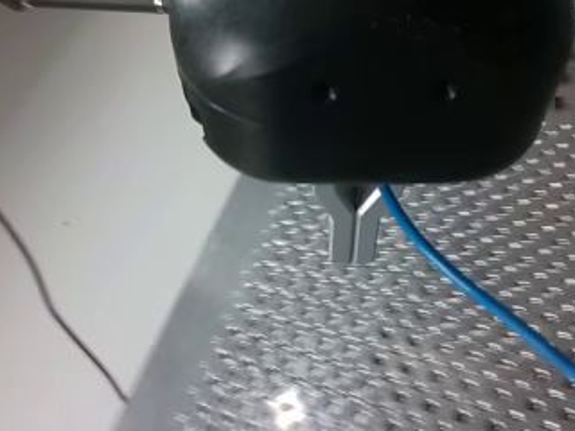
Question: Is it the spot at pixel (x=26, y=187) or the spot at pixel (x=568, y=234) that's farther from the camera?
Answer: the spot at pixel (x=26, y=187)

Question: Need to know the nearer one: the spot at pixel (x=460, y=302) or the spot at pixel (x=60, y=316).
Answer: the spot at pixel (x=460, y=302)

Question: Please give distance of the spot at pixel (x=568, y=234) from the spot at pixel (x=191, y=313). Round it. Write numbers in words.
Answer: twenty-nine centimetres

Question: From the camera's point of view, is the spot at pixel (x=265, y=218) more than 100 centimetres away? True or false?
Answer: false

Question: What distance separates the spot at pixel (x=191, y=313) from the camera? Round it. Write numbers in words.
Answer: forty-four centimetres

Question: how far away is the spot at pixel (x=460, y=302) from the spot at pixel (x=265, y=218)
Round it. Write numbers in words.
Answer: eighteen centimetres

